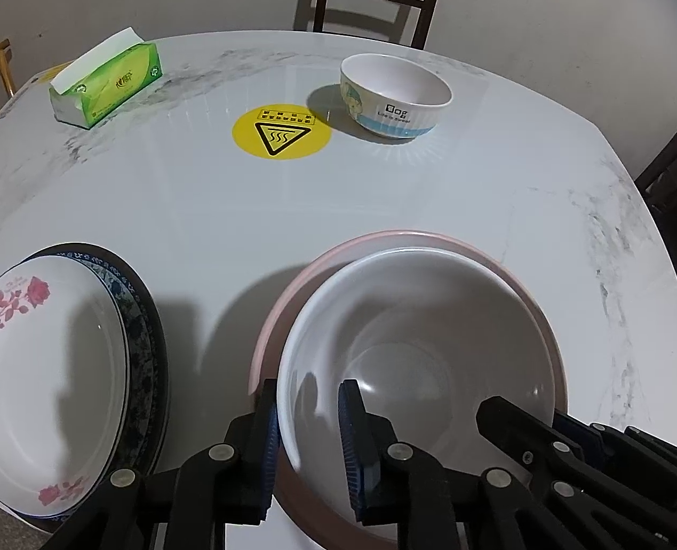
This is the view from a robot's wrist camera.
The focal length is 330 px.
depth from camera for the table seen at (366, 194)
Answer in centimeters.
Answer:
About 27.4 centimeters.
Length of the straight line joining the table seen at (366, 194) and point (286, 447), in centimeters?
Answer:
That's roughly 22.3 centimeters.
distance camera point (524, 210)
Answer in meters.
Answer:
Maybe 0.307 meters.
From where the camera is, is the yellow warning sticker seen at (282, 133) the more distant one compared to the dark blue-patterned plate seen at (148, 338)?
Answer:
yes
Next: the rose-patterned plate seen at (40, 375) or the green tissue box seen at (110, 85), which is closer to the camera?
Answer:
Going with the rose-patterned plate.
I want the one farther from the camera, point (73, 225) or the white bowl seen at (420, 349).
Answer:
That's point (73, 225).
